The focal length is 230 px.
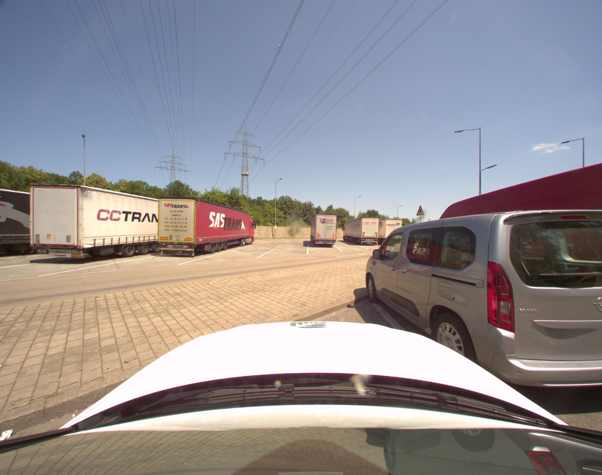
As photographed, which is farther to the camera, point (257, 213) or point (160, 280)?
point (257, 213)

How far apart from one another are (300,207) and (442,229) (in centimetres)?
5798

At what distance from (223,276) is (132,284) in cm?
268

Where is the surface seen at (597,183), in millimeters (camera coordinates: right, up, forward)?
(4039, 717, 3107)

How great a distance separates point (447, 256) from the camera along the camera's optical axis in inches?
121

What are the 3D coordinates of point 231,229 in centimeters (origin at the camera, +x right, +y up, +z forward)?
(-718, 61, 2189)

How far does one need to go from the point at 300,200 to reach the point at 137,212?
150ft

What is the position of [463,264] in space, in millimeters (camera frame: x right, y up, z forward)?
(1635, -285, 2323)

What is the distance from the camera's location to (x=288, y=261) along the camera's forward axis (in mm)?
13386

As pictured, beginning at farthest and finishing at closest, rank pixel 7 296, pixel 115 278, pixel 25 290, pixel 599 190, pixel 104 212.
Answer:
pixel 104 212 > pixel 115 278 > pixel 25 290 > pixel 7 296 > pixel 599 190

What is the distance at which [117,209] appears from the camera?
13.6 m

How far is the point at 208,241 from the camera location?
56.1ft

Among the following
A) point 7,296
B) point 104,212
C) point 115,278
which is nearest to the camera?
point 7,296

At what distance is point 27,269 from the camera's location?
10136 mm

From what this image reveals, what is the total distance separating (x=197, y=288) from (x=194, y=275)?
9.98 ft

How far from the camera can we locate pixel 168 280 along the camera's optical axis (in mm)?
7720

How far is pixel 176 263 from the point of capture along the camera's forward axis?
12.6 m

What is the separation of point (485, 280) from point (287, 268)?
8665 millimetres

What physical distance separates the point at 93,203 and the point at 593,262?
1741 centimetres

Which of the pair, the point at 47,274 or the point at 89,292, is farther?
the point at 47,274

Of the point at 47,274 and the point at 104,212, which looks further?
the point at 104,212

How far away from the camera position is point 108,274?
9.22 meters

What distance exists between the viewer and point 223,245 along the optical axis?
66.2ft
